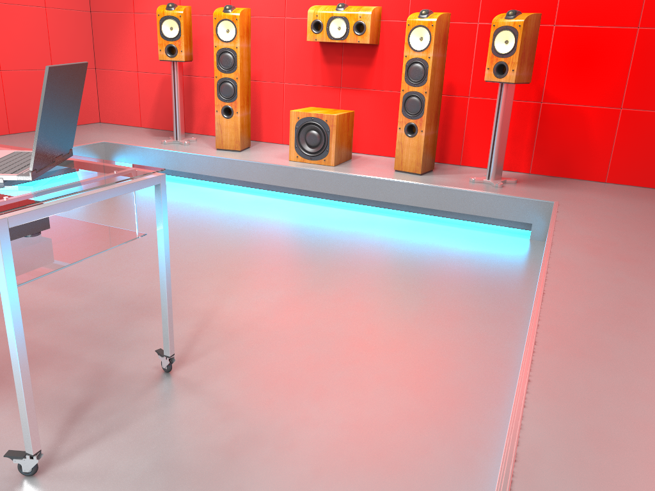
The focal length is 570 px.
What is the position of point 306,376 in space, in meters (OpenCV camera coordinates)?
(-0.07, 0.44, 1.90)

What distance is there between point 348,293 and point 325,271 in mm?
272

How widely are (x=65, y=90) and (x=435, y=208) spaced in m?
2.53

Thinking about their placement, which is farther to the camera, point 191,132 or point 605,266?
point 191,132

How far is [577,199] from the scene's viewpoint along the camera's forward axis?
3405 mm

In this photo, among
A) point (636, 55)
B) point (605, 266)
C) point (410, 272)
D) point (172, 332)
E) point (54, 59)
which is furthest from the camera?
point (54, 59)

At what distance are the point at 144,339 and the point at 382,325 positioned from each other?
36.1 inches

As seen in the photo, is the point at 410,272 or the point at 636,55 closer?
the point at 410,272

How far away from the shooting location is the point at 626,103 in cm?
372

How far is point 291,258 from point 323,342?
0.89m

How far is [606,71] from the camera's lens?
3718 mm

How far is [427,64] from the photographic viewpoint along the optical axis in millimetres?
3627

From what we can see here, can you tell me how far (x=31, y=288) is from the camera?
2459 mm

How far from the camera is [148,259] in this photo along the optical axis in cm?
285

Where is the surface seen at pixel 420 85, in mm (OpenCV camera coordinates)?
(605, -1038, 3690)

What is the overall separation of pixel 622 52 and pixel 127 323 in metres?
3.41

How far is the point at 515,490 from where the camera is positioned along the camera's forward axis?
110 centimetres

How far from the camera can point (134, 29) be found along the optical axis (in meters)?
5.06

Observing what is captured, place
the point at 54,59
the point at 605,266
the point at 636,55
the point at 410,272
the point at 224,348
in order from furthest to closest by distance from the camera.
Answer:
the point at 54,59 → the point at 636,55 → the point at 410,272 → the point at 605,266 → the point at 224,348

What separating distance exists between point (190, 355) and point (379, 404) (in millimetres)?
692

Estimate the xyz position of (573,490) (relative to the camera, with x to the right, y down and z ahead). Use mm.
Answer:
(483, 480, 1113)

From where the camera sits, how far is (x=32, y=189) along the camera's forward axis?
4.50 ft
